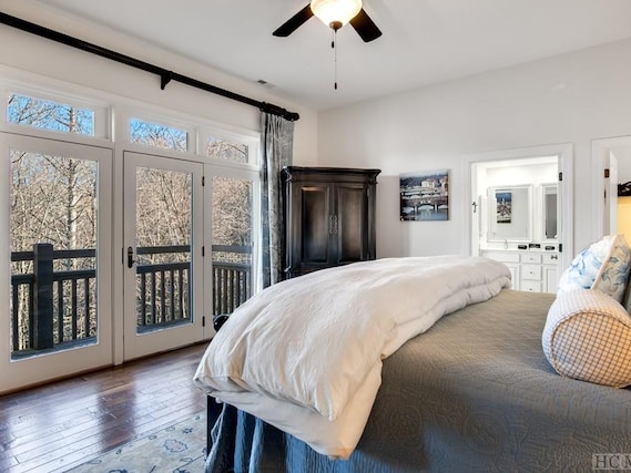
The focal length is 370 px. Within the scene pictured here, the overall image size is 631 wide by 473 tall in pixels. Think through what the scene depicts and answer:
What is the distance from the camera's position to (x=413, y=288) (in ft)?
4.70

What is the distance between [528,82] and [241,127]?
119 inches

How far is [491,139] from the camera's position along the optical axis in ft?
12.9

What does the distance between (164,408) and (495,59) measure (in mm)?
4186

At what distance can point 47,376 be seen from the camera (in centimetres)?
286

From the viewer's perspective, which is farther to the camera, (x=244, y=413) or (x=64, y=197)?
(x=64, y=197)

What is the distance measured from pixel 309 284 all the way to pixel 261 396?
47 centimetres

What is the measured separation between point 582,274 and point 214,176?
3.38 metres

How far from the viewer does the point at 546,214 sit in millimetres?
5043

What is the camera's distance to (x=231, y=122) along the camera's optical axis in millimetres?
4128

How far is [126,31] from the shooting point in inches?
124

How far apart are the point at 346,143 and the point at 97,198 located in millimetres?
3120

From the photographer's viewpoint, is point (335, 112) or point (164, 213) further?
point (335, 112)

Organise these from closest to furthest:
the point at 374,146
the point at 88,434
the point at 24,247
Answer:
1. the point at 88,434
2. the point at 24,247
3. the point at 374,146

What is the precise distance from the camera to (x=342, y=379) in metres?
1.04

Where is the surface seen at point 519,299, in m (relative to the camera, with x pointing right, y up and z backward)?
(1.12, -0.35, -2.06)

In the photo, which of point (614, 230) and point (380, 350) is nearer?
point (380, 350)

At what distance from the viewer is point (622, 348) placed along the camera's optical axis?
3.05 ft

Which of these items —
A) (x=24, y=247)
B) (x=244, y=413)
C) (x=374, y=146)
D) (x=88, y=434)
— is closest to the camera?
(x=244, y=413)

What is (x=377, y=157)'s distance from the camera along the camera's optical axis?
477 cm

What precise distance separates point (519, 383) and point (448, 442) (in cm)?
26

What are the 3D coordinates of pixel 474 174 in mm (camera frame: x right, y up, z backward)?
(1740, 682, -4099)

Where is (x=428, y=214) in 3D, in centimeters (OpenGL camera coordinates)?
(132, 26, -437)
